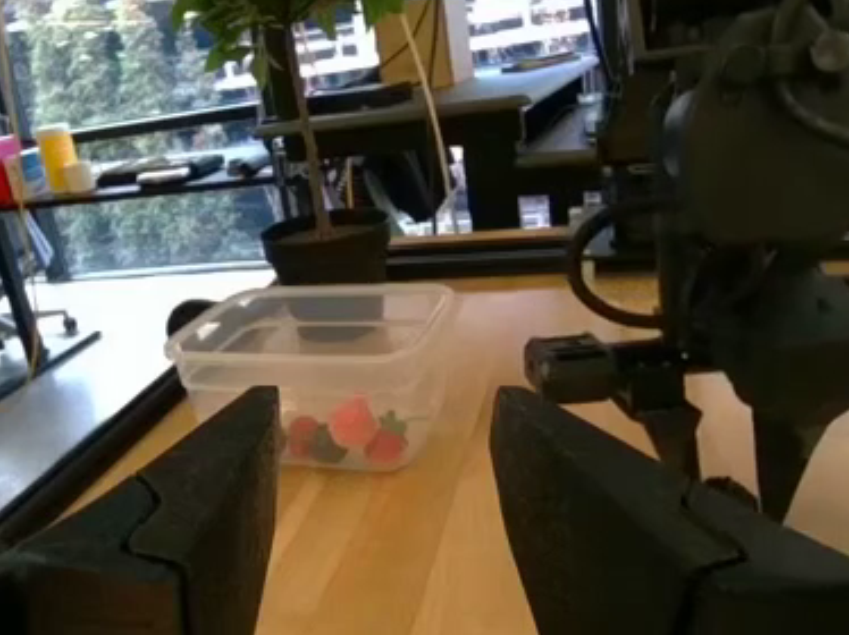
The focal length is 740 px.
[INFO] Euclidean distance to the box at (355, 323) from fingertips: 429 mm
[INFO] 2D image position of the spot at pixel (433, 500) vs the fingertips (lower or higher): lower
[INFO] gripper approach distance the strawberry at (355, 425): 289 mm
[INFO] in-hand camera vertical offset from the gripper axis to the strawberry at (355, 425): down 168 mm
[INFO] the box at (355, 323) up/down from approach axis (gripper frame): down 149 mm
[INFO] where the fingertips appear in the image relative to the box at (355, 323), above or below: below
